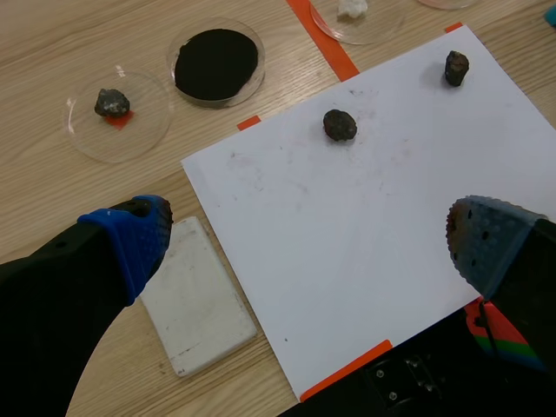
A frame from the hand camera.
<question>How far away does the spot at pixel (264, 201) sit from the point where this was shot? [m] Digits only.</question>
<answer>0.275</answer>
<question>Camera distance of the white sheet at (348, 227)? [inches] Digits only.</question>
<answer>10.6</answer>
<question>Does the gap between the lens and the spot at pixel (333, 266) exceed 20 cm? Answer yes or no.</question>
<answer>Yes.</answer>
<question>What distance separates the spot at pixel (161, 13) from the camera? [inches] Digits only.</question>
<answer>12.9</answer>
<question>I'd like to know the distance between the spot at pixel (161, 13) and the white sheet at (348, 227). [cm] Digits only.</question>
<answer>27.2</answer>
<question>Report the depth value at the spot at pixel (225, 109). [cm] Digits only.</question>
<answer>29.9</answer>
